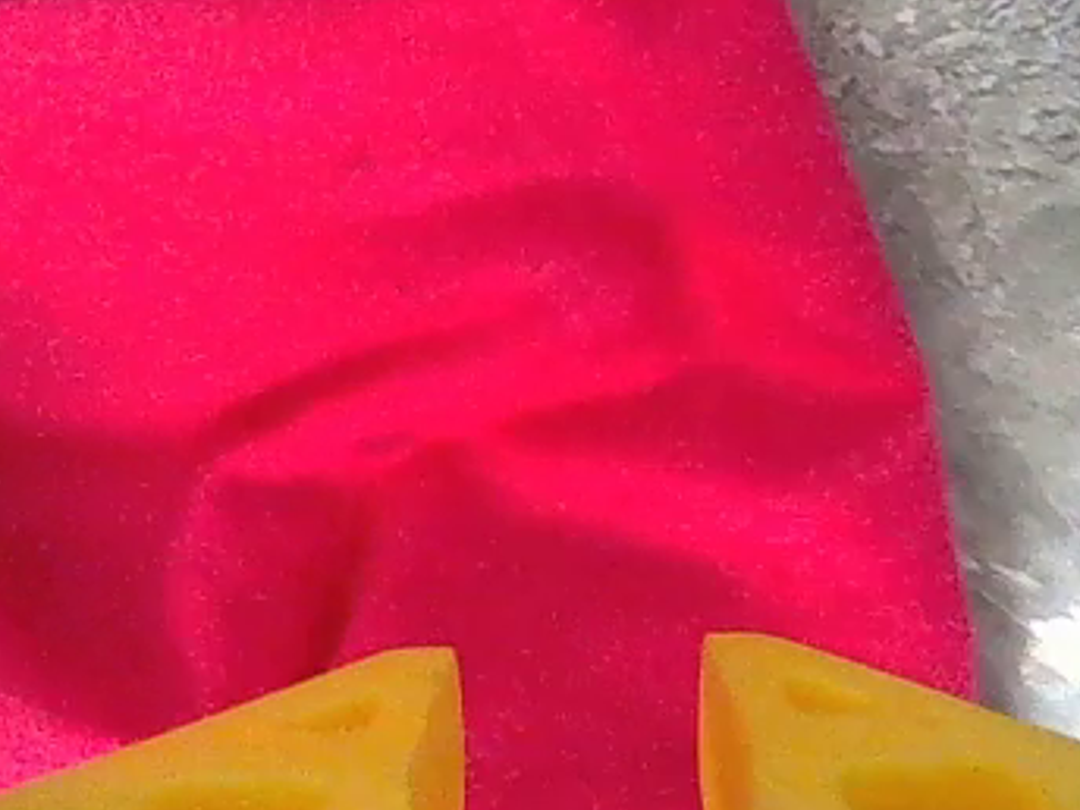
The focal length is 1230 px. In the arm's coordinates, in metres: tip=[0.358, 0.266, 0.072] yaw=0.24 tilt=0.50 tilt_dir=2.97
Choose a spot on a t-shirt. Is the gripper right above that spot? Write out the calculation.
T-shirt: at (255, 205)
Spot straight below the gripper: (739, 506)
Error right in the image ≈ -0.054 m
Error up in the image ≈ 0.029 m
Image right, in the arm's axes = (cos(yaw), sin(yaw)) = (cos(0.24), sin(0.24)) = (0.971, 0.238)
Image up, in the arm's axes = (-sin(yaw), cos(yaw)) = (-0.238, 0.971)
Move = error right × image right + error up × image up = -0.054 × (0.971, 0.238) + 0.029 × (-0.238, 0.971) = (-0.059, 0.015) m
Target = tip + move = (0.358, 0.266) + (-0.059, 0.015) = (0.299, 0.281) m
Length of the move = √((-0.059)² + 0.015²) = 0.061 m
Lined up (within 0.02 m)? 0.061 ≥ 0.02, so no
